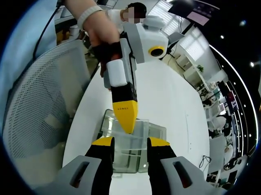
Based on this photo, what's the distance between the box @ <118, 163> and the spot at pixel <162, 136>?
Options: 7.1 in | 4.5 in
7.1 in
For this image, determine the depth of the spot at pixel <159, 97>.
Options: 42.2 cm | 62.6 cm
42.2 cm
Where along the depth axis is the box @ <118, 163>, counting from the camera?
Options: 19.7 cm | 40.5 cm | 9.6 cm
19.7 cm
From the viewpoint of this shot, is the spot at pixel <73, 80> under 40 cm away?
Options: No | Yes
Yes
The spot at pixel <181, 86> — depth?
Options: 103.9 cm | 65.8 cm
65.8 cm
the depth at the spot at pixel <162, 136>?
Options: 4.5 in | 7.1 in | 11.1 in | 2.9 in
11.1 in
